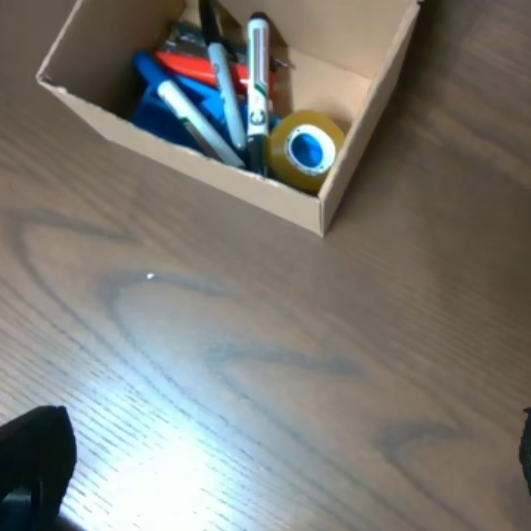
The blue marker located at column 199, row 124 is not as close as the tape roll located at column 307, row 137 to which side edge of the photo, right or left?
right
To move the view from the tape roll located at column 307, row 137 over to the blue marker located at column 199, row 124, should the camera pan left or right?
left
